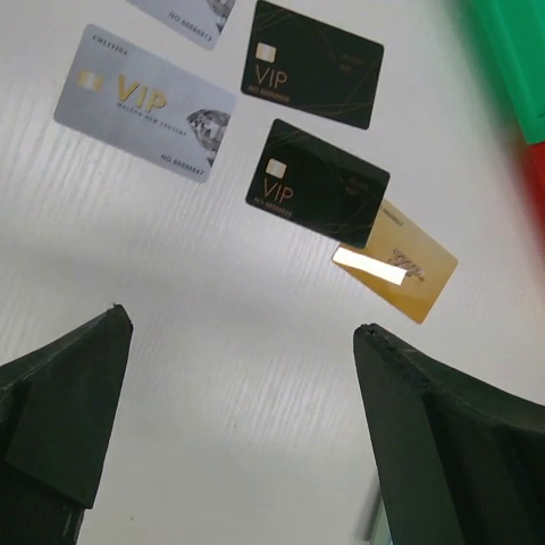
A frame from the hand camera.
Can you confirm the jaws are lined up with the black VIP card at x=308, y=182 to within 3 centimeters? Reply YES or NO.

NO.

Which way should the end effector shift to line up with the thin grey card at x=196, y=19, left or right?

Hmm, left.

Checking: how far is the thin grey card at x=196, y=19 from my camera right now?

24.2 centimeters or so.

